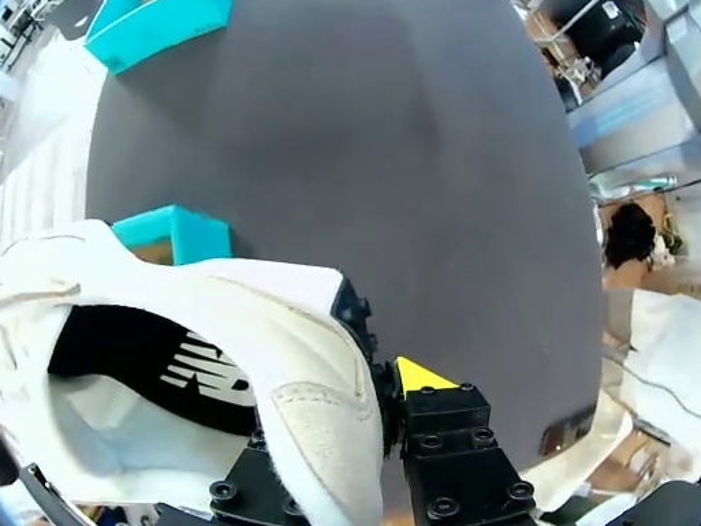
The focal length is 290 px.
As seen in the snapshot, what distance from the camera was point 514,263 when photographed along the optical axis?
403mm

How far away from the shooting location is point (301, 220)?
0.39 m

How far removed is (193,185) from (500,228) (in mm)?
480

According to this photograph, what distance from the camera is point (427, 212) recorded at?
0.40 meters

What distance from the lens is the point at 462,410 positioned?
72 mm

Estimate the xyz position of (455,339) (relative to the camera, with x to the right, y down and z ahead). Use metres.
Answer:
(0.155, 0.116, 0.402)

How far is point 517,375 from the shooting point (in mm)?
406

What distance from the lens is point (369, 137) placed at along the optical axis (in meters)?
0.39

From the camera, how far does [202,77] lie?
0.38 m

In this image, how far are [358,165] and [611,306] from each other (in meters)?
0.93

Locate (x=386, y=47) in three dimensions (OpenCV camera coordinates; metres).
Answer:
(0.054, -0.369, 0.393)

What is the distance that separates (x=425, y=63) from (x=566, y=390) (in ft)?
2.19

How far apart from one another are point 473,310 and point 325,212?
0.26 metres

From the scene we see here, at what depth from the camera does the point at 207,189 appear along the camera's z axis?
38.8cm

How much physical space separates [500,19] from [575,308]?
630 millimetres

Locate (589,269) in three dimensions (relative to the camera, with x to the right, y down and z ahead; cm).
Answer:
(44.8, 2.0, 40.8)

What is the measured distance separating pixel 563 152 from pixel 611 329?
657mm

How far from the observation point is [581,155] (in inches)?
25.32
